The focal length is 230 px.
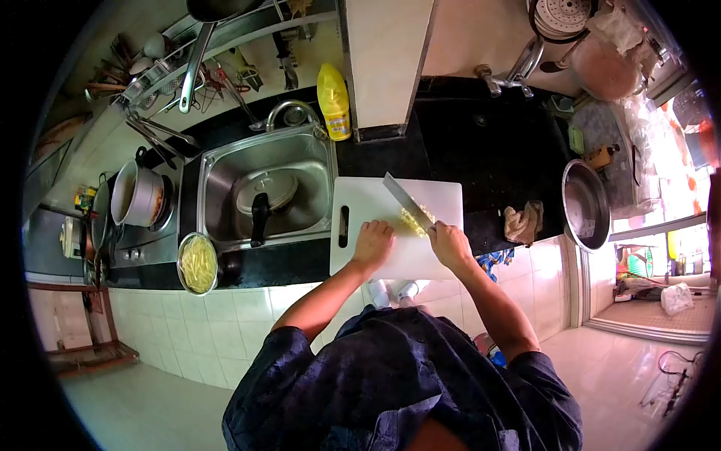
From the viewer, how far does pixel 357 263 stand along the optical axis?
51.4cm

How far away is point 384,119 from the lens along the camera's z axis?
0.550 meters

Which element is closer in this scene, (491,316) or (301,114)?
(491,316)

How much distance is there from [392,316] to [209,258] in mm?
536

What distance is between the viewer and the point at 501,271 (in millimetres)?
1296

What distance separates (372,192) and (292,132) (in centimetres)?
32.1

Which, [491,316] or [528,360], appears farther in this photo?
[491,316]

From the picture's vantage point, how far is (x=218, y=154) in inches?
26.09

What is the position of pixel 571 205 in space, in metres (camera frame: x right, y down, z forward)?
(0.680, -0.068, 0.577)

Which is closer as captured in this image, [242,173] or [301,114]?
[301,114]

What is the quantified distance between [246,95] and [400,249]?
3.310 ft

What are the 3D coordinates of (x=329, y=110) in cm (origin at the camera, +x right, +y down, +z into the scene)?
(-10.5, -26.9, 48.8)

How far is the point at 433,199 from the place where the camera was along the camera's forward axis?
622 mm

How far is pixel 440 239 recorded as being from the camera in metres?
0.478

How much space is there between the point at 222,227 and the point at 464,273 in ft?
2.709

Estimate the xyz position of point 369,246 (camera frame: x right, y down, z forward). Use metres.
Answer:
(-0.012, 0.048, 0.529)

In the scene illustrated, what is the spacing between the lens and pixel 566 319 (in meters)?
1.157

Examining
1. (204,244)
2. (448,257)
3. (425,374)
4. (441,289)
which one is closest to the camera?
(425,374)

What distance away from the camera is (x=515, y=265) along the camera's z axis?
1292 mm

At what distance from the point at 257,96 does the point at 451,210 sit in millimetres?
707

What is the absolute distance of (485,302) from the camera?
389 mm

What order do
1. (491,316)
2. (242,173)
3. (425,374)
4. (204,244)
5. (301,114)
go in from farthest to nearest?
1. (242,173)
2. (301,114)
3. (204,244)
4. (491,316)
5. (425,374)

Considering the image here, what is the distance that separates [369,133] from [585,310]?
1.816 meters
